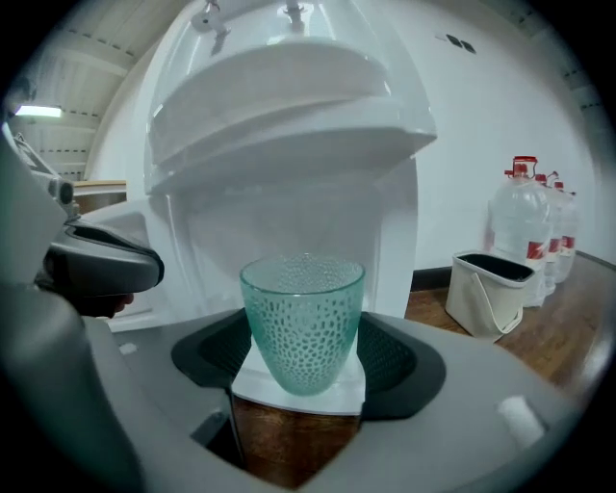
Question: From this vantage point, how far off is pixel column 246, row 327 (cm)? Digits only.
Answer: 7.5

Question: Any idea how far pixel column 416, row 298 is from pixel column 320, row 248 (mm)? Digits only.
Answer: 569

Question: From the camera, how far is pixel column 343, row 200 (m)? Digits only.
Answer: 0.131

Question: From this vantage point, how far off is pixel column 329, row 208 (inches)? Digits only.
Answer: 5.4

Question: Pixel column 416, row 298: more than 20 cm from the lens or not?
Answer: yes

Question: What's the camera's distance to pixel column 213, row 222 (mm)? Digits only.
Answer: 158

